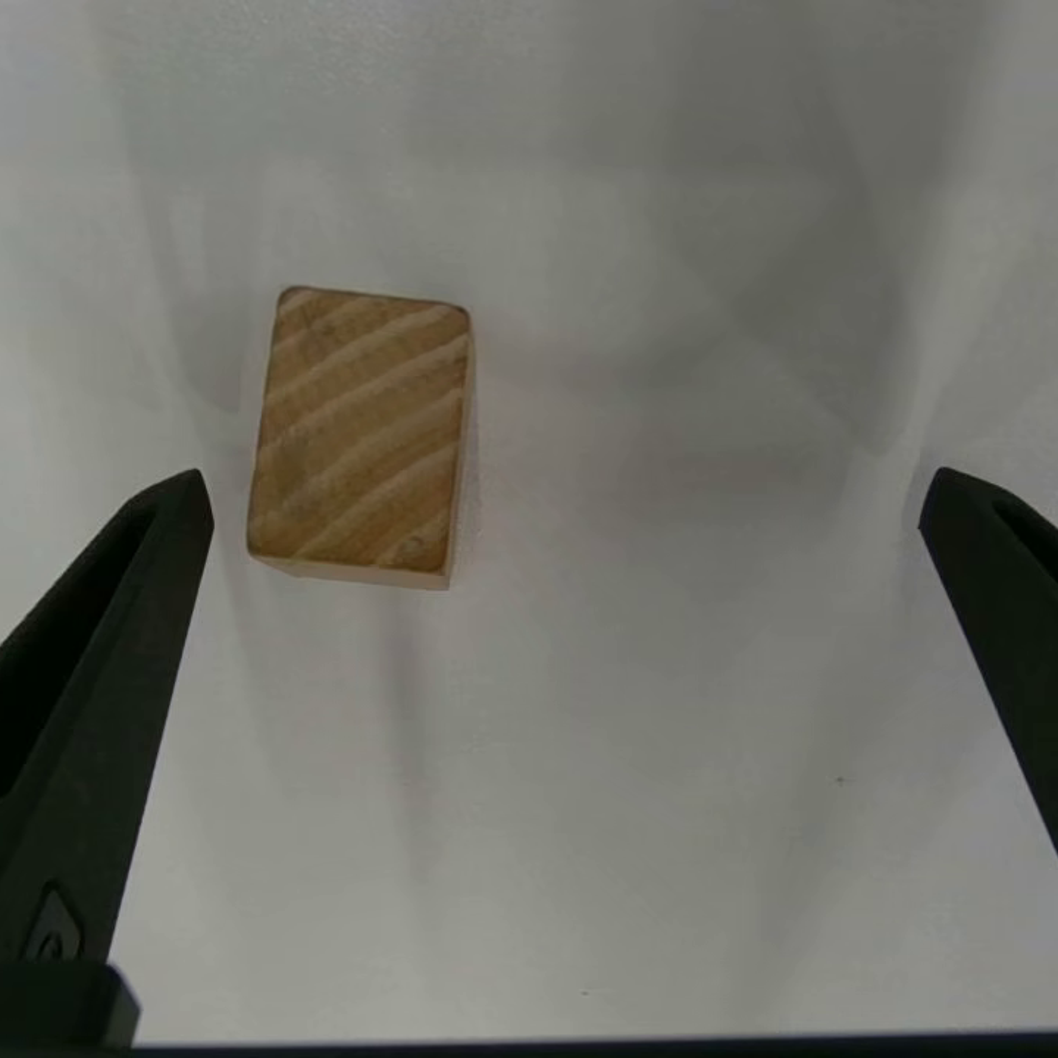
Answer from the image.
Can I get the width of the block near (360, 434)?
1.0 inches
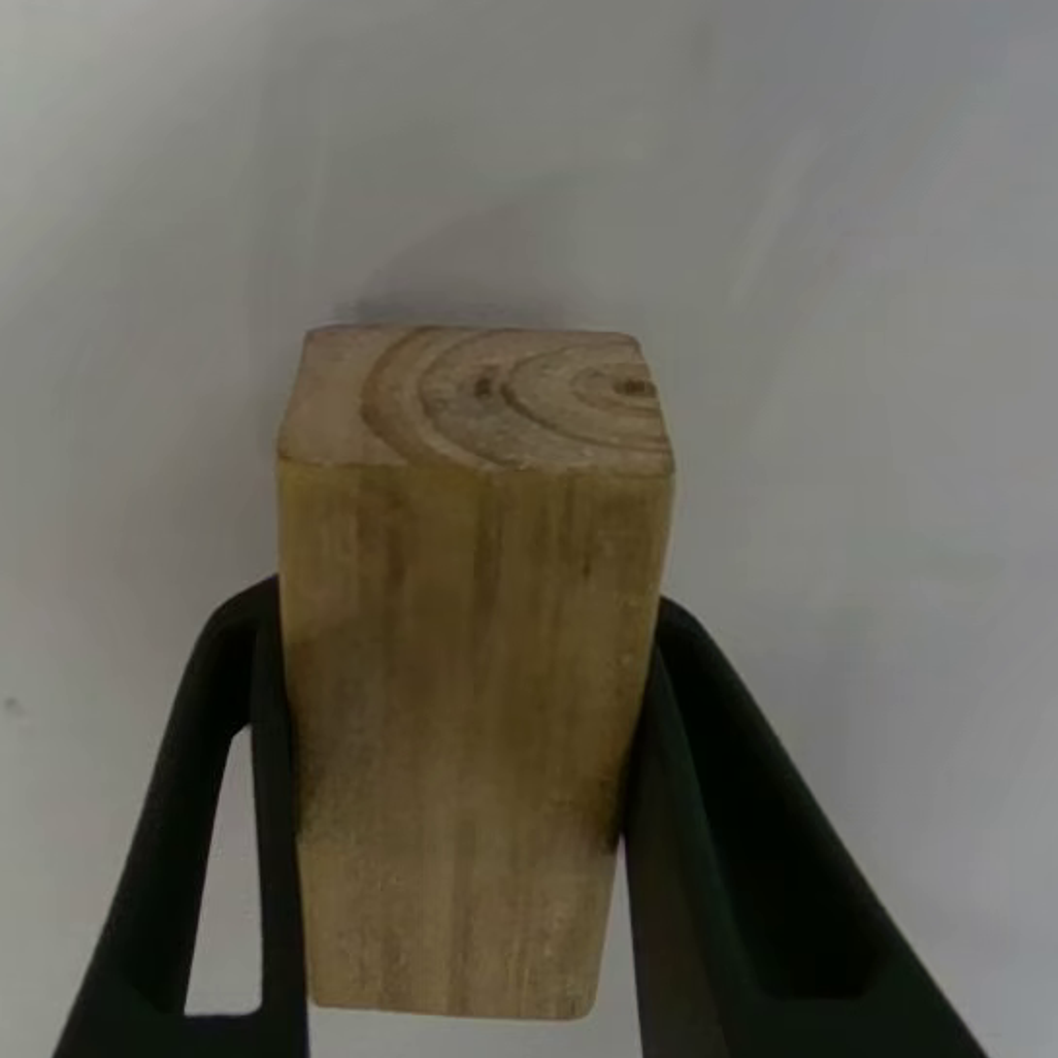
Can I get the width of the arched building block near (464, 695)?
1.1 inches
